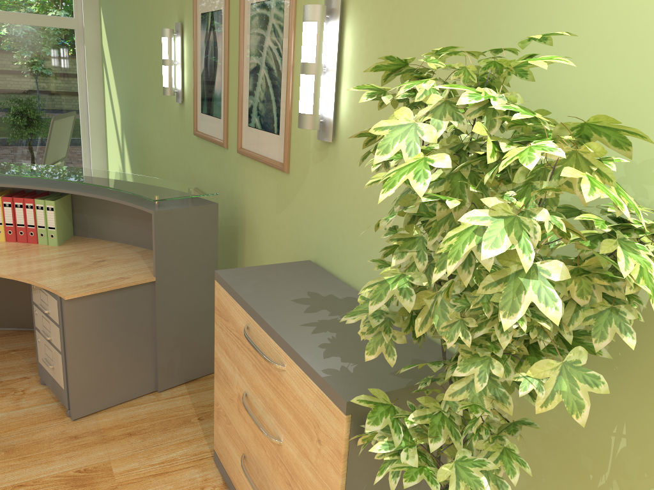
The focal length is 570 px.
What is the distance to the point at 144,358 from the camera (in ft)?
10.3

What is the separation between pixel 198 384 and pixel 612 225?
2.82 meters

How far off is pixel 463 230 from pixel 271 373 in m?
1.22

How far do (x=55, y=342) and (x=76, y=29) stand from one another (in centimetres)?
607

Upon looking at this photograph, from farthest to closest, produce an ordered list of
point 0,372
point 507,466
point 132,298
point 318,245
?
point 0,372 > point 132,298 > point 318,245 > point 507,466

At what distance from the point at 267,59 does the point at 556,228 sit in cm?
226

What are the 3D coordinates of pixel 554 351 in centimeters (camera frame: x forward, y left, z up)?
(114, -46, -21)

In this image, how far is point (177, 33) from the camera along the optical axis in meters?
4.23

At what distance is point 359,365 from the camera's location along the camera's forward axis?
1715 mm

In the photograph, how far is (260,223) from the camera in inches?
126

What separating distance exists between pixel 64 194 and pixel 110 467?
1.76 meters

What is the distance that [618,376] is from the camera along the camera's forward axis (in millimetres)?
1337

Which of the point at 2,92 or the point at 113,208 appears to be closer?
the point at 113,208

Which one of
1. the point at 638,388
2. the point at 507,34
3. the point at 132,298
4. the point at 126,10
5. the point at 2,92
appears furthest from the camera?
the point at 2,92

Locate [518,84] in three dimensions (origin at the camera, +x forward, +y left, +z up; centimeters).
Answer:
(152, -51, 43)

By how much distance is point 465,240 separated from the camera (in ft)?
2.97

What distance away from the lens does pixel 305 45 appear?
2.26 m

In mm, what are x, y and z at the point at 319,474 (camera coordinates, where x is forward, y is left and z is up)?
(1700, 22, -689)

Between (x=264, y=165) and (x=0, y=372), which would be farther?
(x=0, y=372)

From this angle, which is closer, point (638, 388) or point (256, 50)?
point (638, 388)

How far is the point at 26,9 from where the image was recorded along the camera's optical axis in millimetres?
7263

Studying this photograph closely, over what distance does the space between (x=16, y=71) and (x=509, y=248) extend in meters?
8.10

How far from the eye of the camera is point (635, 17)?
1.23 metres
